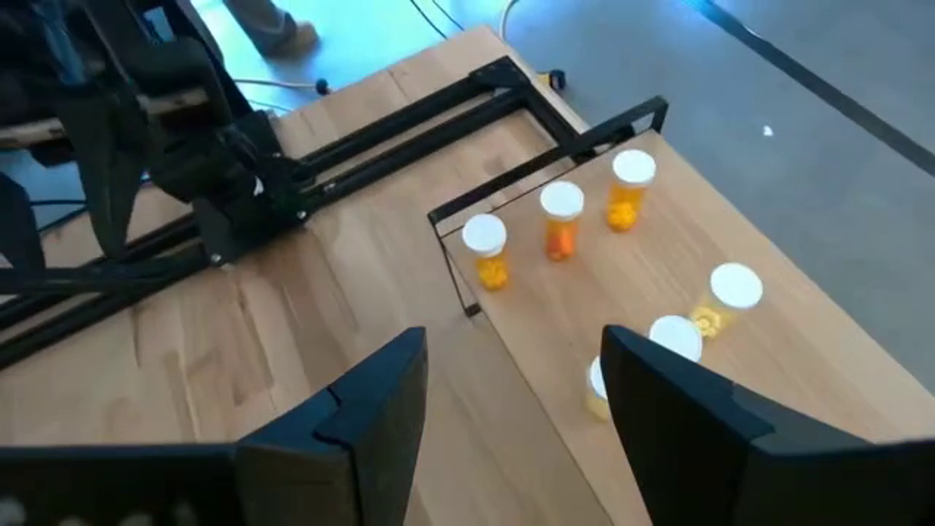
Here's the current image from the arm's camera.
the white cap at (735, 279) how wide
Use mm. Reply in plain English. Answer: The white cap at (735, 279) measures 26 millimetres across.
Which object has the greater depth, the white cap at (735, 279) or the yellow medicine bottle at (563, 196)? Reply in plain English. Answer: When the white cap at (735, 279) and the yellow medicine bottle at (563, 196) are compared by camera distance, the farther is the yellow medicine bottle.
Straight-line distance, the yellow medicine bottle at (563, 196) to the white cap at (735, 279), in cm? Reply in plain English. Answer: The direct distance between the yellow medicine bottle at (563, 196) and the white cap at (735, 279) works out to 10.7 centimetres.
